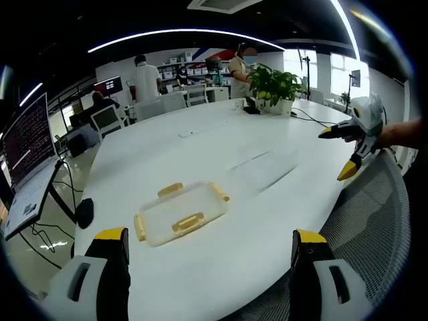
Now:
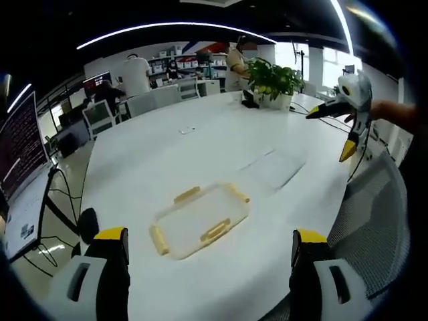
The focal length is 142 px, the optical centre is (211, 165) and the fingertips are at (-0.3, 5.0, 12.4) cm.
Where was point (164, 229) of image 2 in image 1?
[145, 219]
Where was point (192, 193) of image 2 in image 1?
[174, 189]
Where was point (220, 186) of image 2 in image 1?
[203, 184]
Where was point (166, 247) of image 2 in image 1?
[143, 234]
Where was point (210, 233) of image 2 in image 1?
[182, 224]
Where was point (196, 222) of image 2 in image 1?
[175, 215]
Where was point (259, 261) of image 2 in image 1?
[229, 256]
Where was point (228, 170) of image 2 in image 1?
[215, 170]
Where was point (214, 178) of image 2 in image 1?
[200, 178]
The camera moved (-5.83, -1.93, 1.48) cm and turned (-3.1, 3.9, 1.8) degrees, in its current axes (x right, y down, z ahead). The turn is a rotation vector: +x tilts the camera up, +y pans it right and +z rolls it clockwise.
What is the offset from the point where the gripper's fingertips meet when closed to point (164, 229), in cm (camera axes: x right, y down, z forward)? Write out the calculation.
Match in image 1: (145, 219)
Lens distortion: too large to triangulate
Depth ~ 24.1 cm
Right of the camera ~ -9.1 cm
Down from the camera ~ 12.3 cm
Offset = (right, down, depth) - fingertips = (-9.1, 12.3, 24.1) - (-0.3, 5.0, 12.4) = (-8.8, 7.3, 11.7) cm
Would the fingertips close on that exact spot? no
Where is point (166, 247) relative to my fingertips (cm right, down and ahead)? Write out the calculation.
Match in image 1: (143, 234)
Lens distortion: too large to triangulate
Depth ~ 20.1 cm
Right of the camera ~ -7.7 cm
Down from the camera ~ 13.9 cm
Offset = (right, down, depth) - fingertips = (-7.7, 13.9, 20.1) - (-0.3, 5.0, 12.4) = (-7.4, 8.9, 7.7) cm
Would the fingertips close on that exact spot? no
